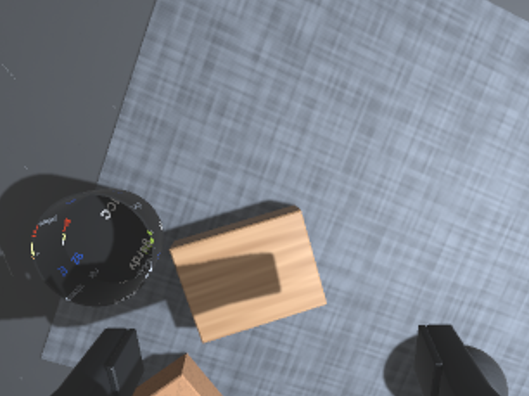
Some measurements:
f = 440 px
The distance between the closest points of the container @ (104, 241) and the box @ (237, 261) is 0.4 centimeters.
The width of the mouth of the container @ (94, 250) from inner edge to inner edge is 4.9 centimeters.
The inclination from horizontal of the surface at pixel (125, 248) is 0°.
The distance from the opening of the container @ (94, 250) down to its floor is 2.9 centimeters.
